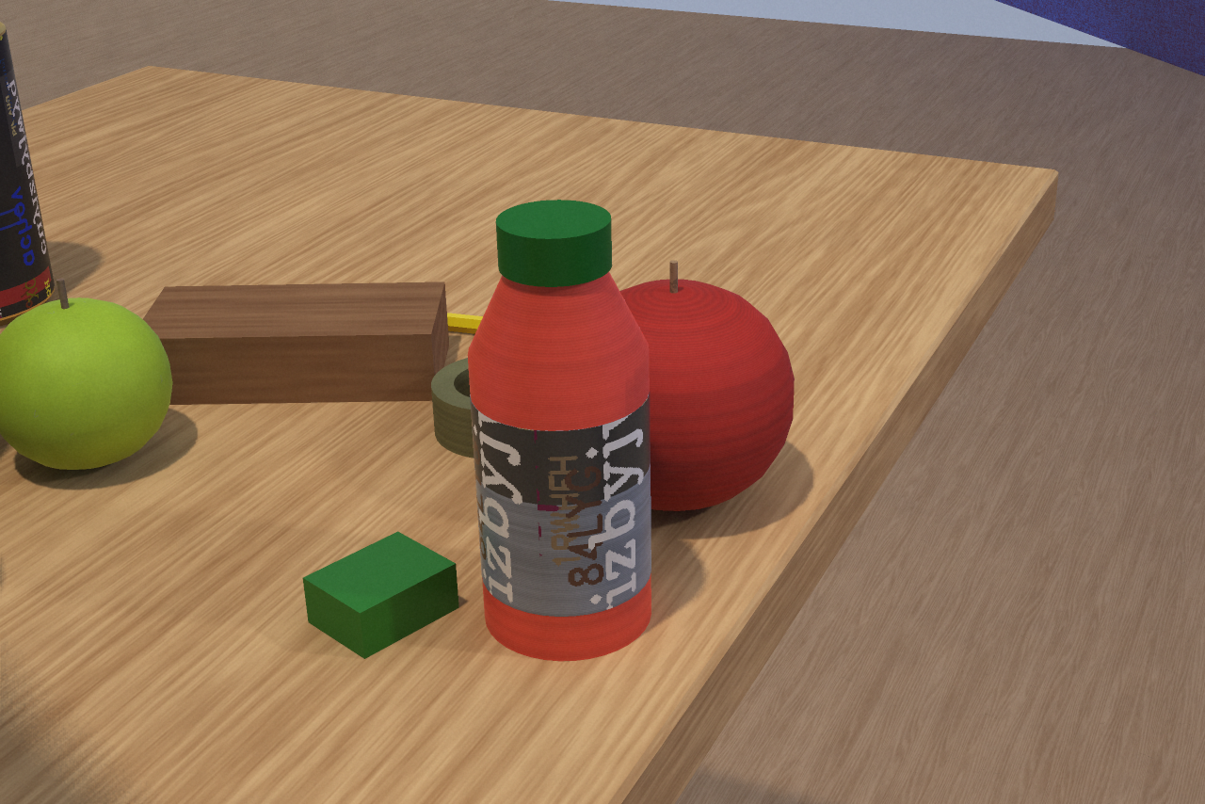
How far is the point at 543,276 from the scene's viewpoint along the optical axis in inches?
15.70

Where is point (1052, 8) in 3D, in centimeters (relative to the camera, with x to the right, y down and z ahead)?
(139.8, -122.2, 488.3)

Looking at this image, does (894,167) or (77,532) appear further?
(894,167)

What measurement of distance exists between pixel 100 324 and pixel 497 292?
180 millimetres

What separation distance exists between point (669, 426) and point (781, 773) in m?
1.32

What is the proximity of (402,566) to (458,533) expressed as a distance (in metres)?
0.05

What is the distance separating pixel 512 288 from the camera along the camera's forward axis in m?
0.41

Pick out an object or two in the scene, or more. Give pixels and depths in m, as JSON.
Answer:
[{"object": "block", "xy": [381, 594], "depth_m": 0.444}]

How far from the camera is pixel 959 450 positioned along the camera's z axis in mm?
2382

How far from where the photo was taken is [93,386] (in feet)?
1.69

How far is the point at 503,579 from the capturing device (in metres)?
0.43

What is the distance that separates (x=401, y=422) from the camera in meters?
0.57

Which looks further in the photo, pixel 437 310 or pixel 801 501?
pixel 437 310

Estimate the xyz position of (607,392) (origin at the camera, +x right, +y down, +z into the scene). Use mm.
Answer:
(1, -3, 407)

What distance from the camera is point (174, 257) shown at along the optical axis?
2.401ft

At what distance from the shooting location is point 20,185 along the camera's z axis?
0.65m

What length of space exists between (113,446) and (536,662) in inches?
7.11

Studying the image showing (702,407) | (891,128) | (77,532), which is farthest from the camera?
(891,128)
